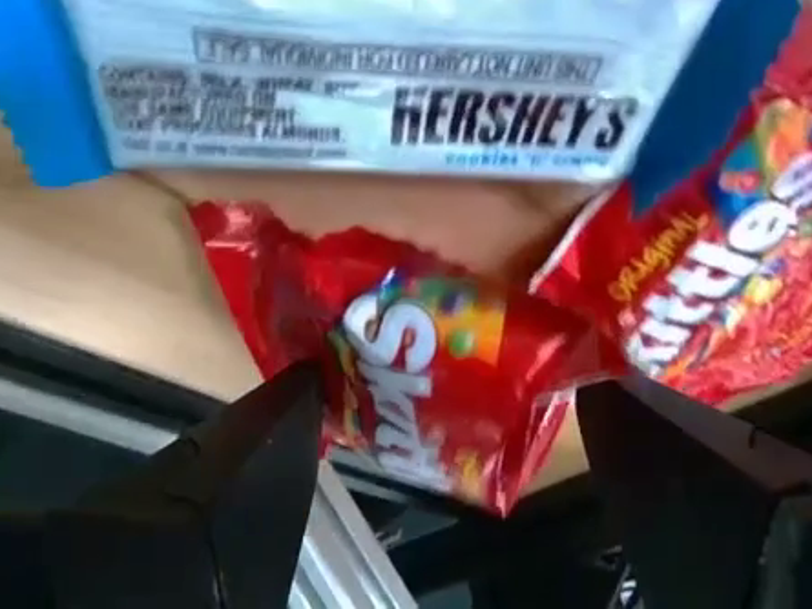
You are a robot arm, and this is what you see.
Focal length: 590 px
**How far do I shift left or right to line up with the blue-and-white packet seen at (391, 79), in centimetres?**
1.2 centimetres to the left

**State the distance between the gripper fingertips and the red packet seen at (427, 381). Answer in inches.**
roughly 0.7 inches

